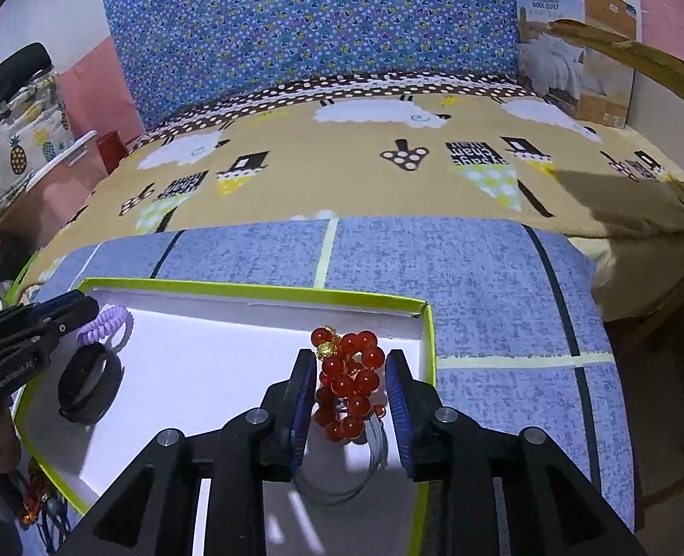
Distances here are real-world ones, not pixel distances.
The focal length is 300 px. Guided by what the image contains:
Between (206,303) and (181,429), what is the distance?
78 mm

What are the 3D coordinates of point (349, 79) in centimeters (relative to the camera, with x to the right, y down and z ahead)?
(2.2, -74.5, 93.7)

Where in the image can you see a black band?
(91, 386)

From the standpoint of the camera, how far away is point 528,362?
131mm

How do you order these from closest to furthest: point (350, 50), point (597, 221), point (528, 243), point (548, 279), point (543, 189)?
point (548, 279) → point (528, 243) → point (597, 221) → point (543, 189) → point (350, 50)

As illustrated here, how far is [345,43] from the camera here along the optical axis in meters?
0.86

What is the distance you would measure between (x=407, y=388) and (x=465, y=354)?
6.6cm

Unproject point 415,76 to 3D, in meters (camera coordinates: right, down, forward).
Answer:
(0.263, -0.741, 0.889)

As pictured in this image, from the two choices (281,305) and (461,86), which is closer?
(281,305)

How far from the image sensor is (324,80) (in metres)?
0.95

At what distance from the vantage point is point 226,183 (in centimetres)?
47.3

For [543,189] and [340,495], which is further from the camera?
[543,189]

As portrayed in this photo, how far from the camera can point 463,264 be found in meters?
0.18

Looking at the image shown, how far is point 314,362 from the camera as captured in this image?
11.1 cm

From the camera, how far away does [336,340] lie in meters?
0.13

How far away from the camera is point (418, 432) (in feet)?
0.23

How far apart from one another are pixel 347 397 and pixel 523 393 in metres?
0.09

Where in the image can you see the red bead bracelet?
(349, 381)

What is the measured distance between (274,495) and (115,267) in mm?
270
